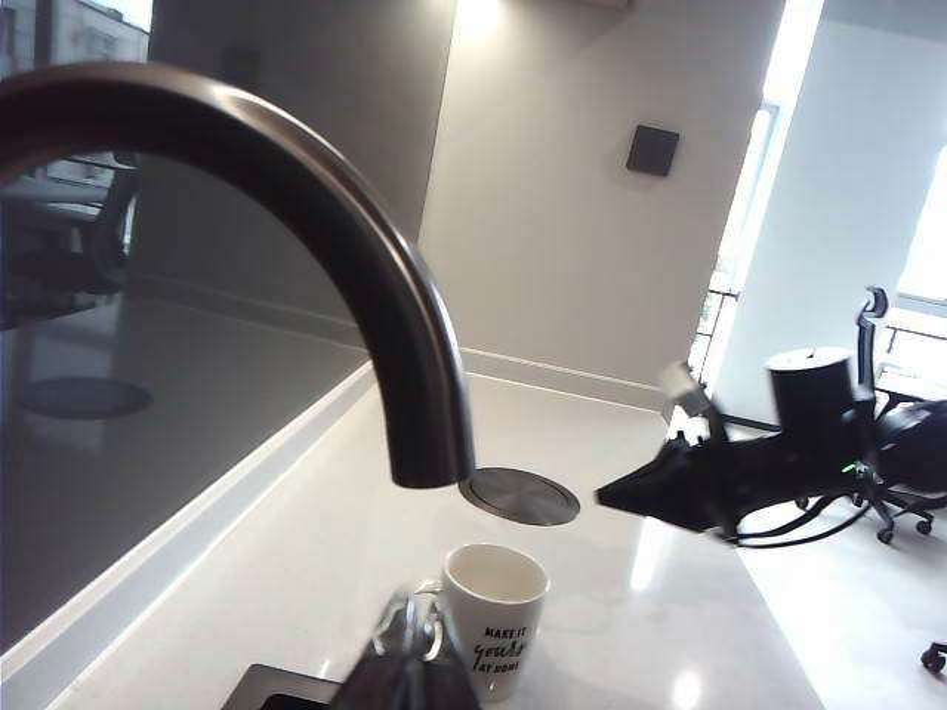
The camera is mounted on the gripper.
Along the gripper's pointing direction, would the round dark disc @ [64, 398] lie beyond a 7 in advance?
yep

Compute the distance along the gripper's forward axis from the finger tips to the curved spout. Tell me briefly.
Around 4.1 in forward.

gripper to the curved spout: go left or go right? Tell me briefly.
Left, judging by the image.

In this wrist-cam shot, should you move up or down to point straight at the curved spout? Tell me briefly.
That's a move up.

what's the side-to-side gap from the fingers to the round dark disc @ [64, 398]
Tell me briefly.
Approximately 10.4 in to the left.

